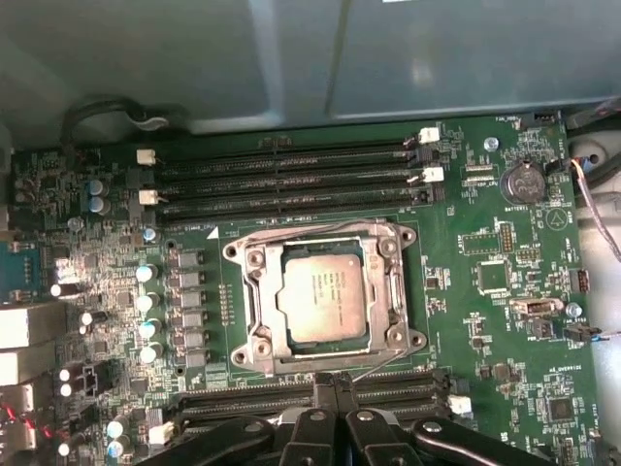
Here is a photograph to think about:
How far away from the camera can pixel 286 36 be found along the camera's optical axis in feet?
0.415

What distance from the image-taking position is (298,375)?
0.201 metres

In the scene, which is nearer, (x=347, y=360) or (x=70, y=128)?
(x=70, y=128)

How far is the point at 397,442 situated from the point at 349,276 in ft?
0.348

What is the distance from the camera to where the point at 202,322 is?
0.195m

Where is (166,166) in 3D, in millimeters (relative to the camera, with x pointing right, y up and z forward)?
(-76, 38, 202)

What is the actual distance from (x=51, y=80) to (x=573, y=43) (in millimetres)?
198

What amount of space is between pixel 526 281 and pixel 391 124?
11.3 centimetres

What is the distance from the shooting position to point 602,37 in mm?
142

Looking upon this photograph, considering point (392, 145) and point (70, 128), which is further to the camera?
point (392, 145)

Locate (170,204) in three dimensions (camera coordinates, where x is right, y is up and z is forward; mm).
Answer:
(-74, 17, 200)

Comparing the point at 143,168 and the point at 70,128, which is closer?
the point at 70,128

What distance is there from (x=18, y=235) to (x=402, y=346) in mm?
209

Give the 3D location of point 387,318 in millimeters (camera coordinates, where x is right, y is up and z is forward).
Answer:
(39, -42, 196)

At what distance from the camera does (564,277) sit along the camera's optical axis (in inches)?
8.21

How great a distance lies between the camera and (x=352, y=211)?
20.5 centimetres

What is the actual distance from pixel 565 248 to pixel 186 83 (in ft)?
0.689

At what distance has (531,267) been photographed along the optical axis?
20.8 cm

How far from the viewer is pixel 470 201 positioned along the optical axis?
209 mm

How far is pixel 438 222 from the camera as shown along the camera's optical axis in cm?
20.8

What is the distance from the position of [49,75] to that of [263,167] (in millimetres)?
99
